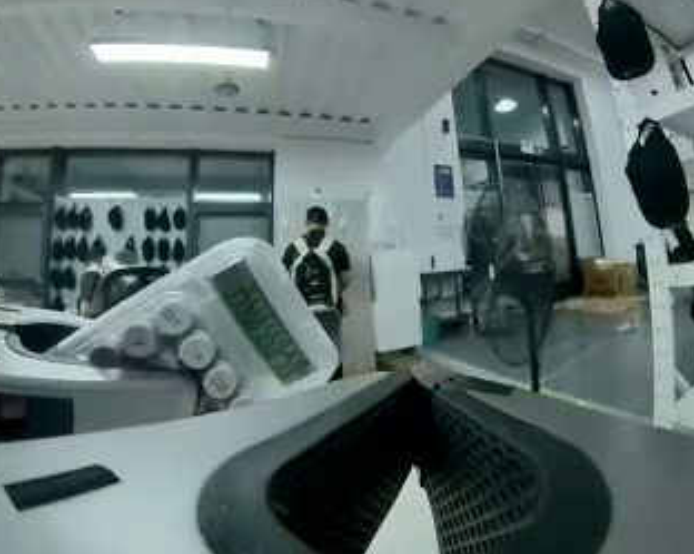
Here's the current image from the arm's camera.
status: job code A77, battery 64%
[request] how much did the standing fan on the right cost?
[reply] i can't tell the fan's price from a photo.
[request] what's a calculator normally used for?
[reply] doing arithmetic
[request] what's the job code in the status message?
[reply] the job code is A77.
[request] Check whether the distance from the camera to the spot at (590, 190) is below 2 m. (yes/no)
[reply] no
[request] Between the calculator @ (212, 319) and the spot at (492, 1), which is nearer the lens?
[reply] the calculator @ (212, 319)
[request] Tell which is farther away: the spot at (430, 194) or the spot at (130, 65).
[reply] the spot at (430, 194)
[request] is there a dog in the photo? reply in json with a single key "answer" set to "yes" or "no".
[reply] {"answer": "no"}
